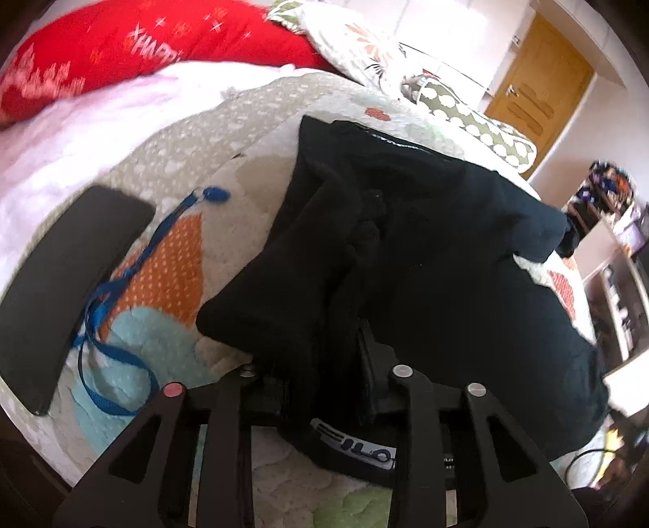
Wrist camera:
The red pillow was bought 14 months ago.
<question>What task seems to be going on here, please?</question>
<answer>Folding or handling a black garment</answer>
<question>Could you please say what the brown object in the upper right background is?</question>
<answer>A wooden door</answer>
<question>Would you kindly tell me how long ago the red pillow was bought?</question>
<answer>14 months ago</answer>
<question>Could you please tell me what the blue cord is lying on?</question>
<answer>The blue cord is lying on the patterned quilt on the bed.</answer>
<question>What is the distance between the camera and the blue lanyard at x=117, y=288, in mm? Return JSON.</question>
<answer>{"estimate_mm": 103}</answer>
